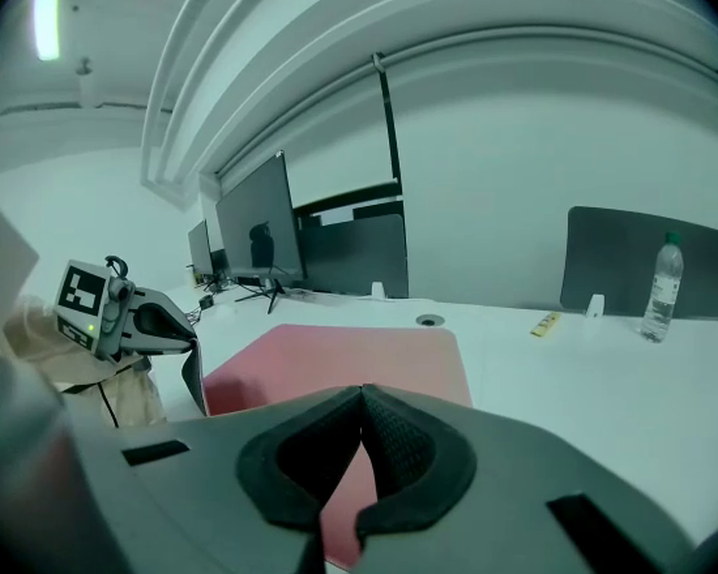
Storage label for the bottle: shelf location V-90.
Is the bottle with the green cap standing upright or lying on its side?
The bottle is standing upright.

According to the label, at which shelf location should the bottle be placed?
The bottle should be placed at shelf location V-90.

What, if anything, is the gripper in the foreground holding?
The gripper in the foreground is not holding anything.

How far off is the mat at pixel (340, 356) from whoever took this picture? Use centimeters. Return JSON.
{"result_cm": 34.8}

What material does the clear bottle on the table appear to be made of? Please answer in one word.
Plastic

